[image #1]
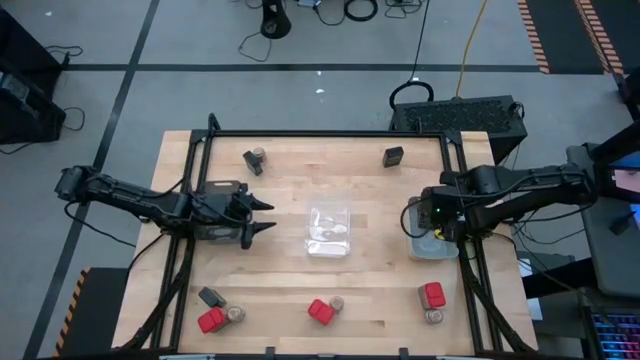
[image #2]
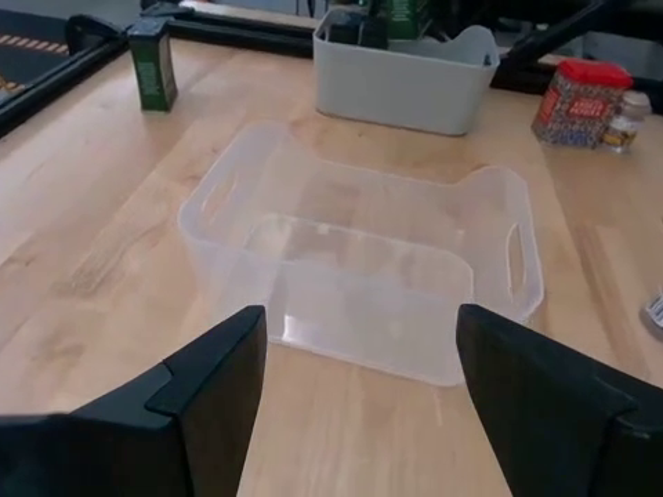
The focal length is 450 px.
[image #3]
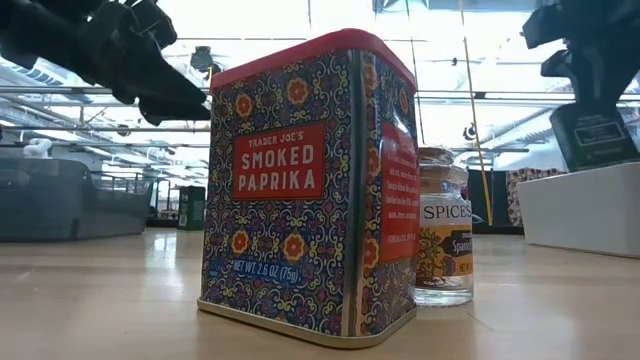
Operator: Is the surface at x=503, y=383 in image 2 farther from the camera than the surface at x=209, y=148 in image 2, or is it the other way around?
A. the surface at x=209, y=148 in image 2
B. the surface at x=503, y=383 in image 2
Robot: A.
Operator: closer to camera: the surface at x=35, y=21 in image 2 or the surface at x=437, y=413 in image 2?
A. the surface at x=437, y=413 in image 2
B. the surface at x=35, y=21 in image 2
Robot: A.
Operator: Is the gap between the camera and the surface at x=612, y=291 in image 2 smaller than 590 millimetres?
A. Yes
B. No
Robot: A.
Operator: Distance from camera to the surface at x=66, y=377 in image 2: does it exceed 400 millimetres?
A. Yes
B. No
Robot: B.
